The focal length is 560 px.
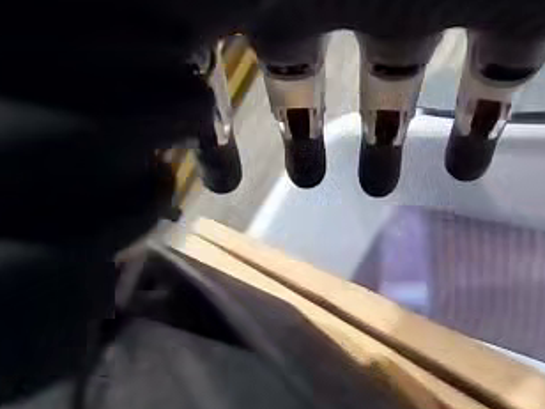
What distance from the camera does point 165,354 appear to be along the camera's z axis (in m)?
0.16

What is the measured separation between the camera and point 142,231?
2.76 inches

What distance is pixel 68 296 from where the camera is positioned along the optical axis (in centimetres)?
6.8

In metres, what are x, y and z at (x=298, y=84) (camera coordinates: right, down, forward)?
(0.006, -0.029, 0.140)

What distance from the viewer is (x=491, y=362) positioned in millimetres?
132

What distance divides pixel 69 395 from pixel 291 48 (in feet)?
0.24

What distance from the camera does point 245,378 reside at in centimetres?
14.5

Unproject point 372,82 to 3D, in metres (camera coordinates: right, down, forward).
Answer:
(0.024, -0.029, 0.134)

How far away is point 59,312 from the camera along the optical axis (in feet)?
0.23

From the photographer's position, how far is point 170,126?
0.220 feet

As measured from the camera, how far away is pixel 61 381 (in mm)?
85

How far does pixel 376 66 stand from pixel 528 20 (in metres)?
0.04

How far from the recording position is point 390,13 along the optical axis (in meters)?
0.09

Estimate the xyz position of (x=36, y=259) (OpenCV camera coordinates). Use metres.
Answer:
(-0.026, 0.006, 0.063)
